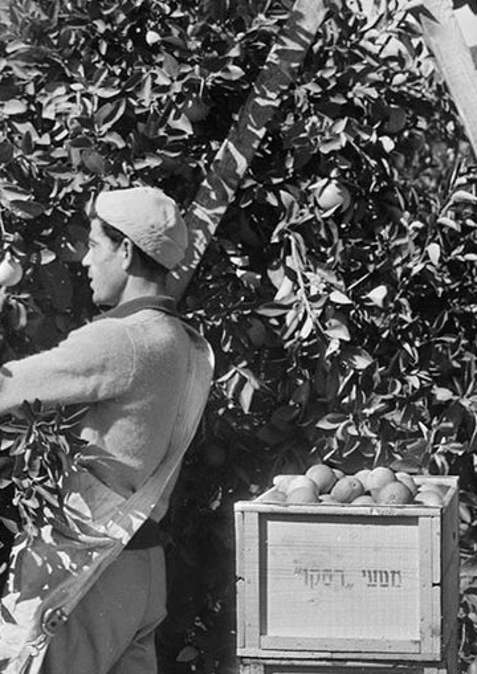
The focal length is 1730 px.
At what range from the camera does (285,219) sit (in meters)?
3.84

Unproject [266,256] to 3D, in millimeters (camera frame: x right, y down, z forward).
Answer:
(65, -185, 3975)

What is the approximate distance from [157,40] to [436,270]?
810mm

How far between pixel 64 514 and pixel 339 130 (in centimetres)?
107

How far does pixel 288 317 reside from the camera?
3741mm

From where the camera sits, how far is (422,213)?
4010 millimetres

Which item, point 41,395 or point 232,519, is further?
point 232,519

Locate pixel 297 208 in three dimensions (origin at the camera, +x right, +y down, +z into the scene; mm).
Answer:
(131, -285, 3839)

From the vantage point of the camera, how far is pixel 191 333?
360 cm

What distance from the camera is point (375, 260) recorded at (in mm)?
3829

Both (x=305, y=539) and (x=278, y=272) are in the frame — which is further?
(x=278, y=272)

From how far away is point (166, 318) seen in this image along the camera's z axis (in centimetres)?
349

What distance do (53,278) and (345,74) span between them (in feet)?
2.66

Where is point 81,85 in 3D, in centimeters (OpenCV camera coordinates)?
(-35, -56, 387)

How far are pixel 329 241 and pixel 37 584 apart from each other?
1.00 meters

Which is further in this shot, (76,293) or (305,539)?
(76,293)

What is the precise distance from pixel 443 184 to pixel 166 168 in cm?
63

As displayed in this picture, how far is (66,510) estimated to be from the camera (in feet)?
11.4

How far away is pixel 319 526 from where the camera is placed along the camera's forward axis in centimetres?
316

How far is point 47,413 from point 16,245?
49 centimetres

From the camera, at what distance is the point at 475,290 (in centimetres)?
398
